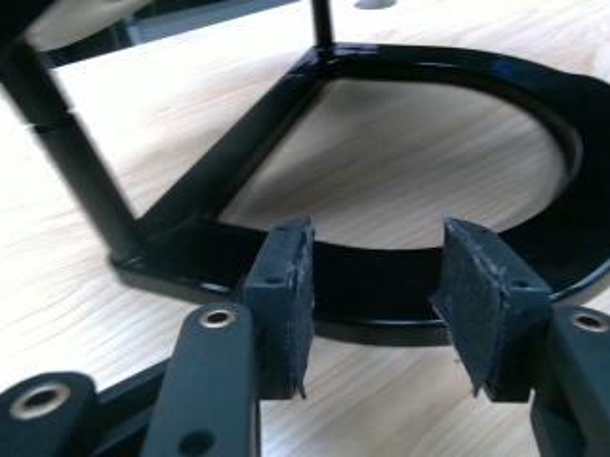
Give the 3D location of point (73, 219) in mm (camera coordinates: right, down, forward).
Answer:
(-125, -5, 234)

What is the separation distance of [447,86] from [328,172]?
12.9cm

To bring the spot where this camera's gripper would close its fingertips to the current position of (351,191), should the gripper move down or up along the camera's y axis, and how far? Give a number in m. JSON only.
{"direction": "up", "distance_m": 0.026}

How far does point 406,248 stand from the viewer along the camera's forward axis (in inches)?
7.26

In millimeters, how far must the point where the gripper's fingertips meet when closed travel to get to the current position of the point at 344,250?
62

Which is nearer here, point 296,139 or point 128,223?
point 128,223

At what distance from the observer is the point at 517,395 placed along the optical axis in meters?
0.074

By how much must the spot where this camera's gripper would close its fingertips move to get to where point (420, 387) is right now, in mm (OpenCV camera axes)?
(20, 48, 26)

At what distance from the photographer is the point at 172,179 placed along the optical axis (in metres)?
0.251

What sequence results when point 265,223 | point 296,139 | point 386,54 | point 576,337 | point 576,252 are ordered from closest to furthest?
point 576,337 < point 576,252 < point 265,223 < point 296,139 < point 386,54

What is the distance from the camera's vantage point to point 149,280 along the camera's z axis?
181 millimetres

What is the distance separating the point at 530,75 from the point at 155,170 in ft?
0.822

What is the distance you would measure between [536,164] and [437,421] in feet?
0.509

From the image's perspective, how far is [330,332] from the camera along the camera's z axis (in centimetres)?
15.2

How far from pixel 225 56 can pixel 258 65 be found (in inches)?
1.87

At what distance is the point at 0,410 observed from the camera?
55 millimetres

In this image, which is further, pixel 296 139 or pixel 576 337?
pixel 296 139

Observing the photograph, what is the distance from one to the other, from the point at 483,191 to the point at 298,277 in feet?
0.523

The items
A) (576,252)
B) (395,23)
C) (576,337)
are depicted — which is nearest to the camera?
(576,337)

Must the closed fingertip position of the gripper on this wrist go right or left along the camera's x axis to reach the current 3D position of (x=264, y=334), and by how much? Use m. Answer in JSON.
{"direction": "left", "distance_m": 0.026}

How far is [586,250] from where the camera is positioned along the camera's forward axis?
0.153 metres

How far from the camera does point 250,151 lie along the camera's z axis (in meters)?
0.243

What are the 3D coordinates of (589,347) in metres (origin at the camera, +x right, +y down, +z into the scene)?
(0.042, 0.018, 0.058)

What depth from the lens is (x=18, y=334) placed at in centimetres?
18.0

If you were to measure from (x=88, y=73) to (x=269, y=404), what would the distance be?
1.259ft

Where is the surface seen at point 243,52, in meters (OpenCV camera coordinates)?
(-0.058, -0.168, 0.397)

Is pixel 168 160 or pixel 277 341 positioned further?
pixel 168 160
